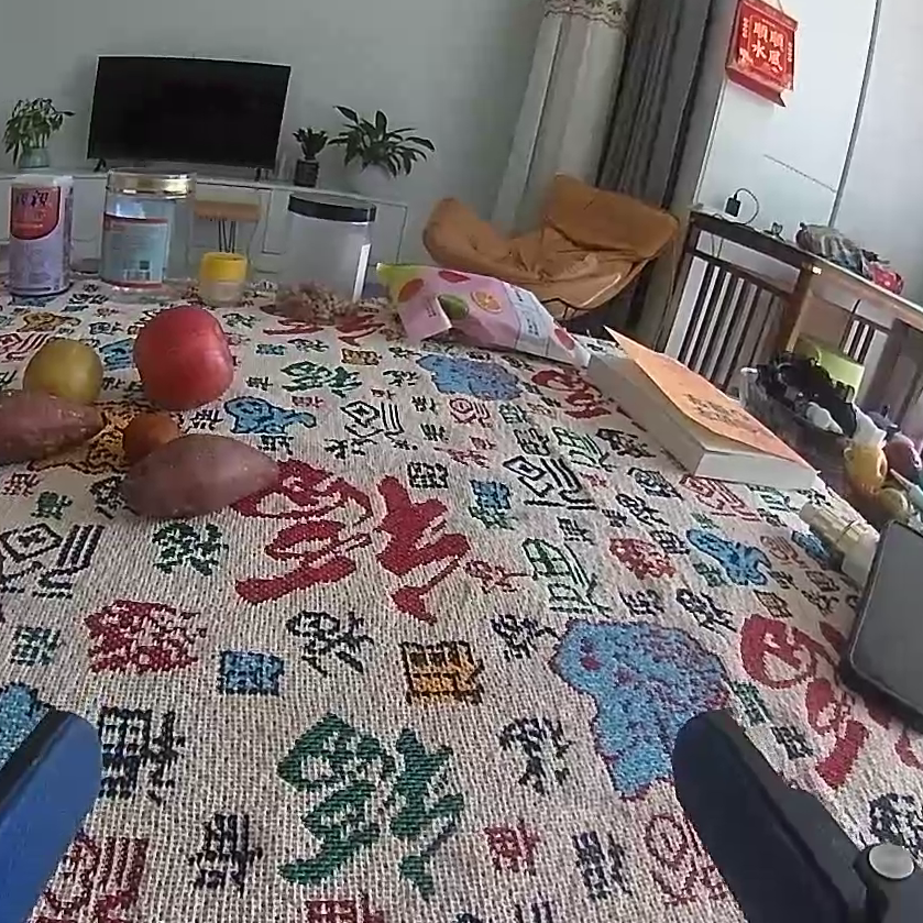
- Please work out how wide the red apple is. Use millimeters. Number only.
= 57
- Quick check: how far is the black phone at (x=901, y=655) from the red apple at (x=180, y=347)? Use millimeters. Number only.
= 459
